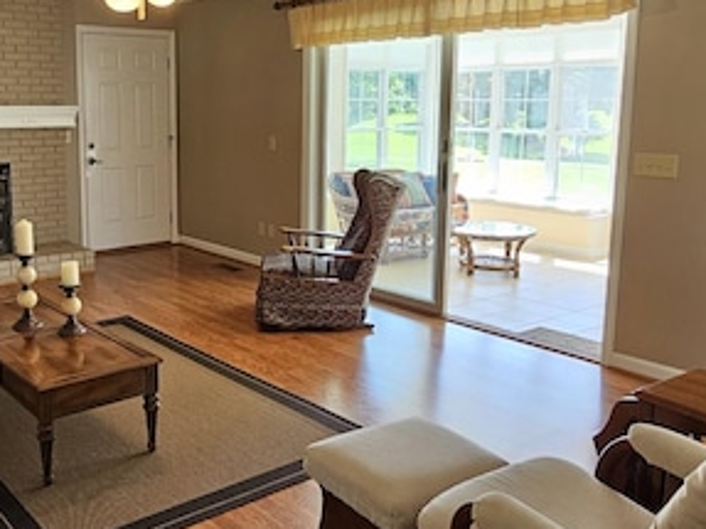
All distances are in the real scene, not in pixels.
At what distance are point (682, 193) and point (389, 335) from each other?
173cm

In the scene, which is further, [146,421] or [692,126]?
[692,126]

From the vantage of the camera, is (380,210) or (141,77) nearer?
(380,210)

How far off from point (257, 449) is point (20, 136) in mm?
4131

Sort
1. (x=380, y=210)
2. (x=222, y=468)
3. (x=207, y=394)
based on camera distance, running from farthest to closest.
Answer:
(x=380, y=210)
(x=207, y=394)
(x=222, y=468)

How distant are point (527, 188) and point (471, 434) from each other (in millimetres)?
4780

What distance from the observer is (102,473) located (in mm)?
2806

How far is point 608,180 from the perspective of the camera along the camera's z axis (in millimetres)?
7254

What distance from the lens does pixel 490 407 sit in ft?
12.3

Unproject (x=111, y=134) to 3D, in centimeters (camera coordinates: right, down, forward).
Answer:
(-219, -118, 650)

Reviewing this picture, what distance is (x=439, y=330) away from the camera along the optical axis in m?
4.91

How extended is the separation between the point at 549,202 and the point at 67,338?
5.51m

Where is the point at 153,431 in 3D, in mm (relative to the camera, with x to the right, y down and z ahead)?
(-815, 675, 2997)

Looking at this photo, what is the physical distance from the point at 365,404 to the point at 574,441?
0.89 meters

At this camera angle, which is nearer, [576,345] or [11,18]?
[576,345]

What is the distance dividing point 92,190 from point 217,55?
1642 mm

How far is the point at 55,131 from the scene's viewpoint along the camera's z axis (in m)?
6.16

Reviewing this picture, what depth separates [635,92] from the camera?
4041 mm

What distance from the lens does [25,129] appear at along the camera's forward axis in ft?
19.5

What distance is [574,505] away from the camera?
6.48 ft

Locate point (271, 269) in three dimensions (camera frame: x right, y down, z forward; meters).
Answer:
(-0.53, 0.03, 4.73)

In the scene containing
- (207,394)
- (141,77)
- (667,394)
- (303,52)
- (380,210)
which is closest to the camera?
(667,394)

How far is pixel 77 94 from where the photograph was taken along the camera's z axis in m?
6.15
